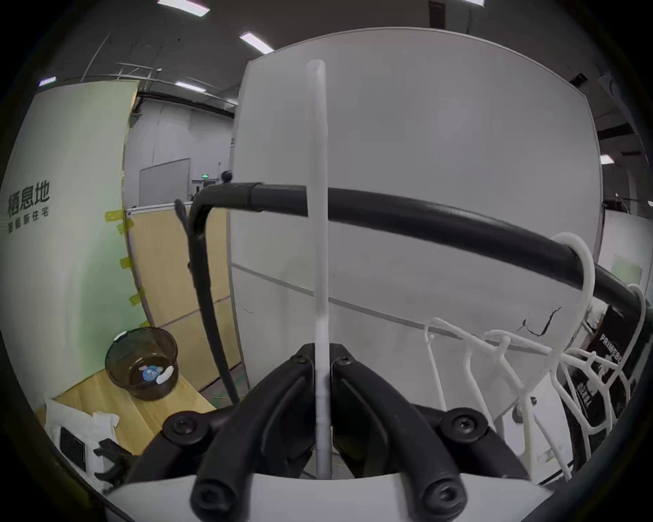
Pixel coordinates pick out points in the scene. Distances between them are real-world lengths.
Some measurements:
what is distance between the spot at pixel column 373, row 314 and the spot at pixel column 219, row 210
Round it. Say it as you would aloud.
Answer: forty-four inches
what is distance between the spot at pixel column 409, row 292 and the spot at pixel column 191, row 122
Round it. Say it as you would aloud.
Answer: two hundred fifty-two inches
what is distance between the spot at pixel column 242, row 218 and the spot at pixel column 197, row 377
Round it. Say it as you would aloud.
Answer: fifty-one inches
